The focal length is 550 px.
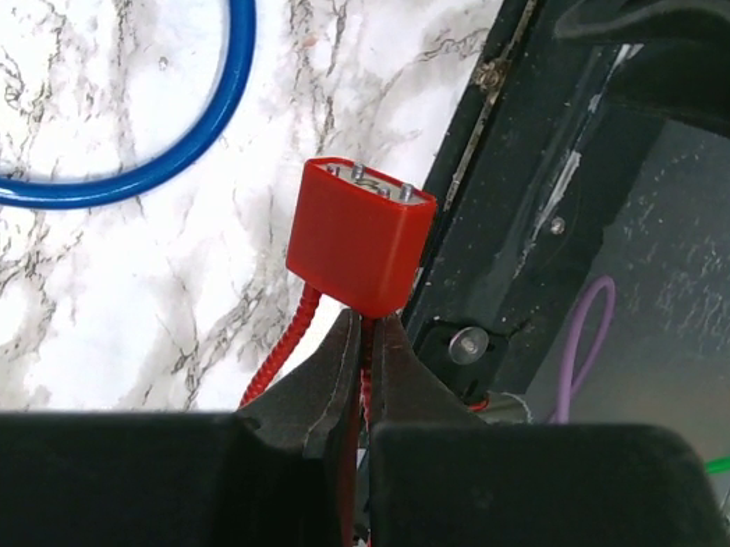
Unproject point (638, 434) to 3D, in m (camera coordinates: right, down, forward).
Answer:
(0.017, 0.010, 0.033)

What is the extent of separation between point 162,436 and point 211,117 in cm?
24.5

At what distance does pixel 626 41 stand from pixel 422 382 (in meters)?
0.165

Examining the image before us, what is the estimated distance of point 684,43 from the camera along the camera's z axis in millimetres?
214

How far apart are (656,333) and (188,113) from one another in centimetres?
39.9

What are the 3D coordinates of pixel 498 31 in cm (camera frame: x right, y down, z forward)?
(7.4, -13.5, 29.5)

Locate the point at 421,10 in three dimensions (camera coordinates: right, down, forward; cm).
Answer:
(2.9, -13.5, 27.3)

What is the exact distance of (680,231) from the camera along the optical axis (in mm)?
402

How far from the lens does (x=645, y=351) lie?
0.452 meters

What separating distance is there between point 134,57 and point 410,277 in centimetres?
18.6

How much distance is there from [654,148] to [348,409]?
352mm

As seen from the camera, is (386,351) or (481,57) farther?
(481,57)

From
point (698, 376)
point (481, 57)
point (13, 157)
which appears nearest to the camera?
point (13, 157)

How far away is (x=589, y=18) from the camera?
20.6 cm

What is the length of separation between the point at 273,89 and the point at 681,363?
42.7 cm

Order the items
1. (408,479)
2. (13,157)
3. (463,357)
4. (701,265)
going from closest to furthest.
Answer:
1. (408,479)
2. (13,157)
3. (463,357)
4. (701,265)

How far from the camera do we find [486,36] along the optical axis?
11.41 inches

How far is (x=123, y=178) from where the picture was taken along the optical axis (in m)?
0.259

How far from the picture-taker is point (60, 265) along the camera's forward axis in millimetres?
275

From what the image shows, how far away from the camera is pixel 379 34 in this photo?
0.272 m

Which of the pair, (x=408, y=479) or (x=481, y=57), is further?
(x=481, y=57)

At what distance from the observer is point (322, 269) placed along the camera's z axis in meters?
0.138
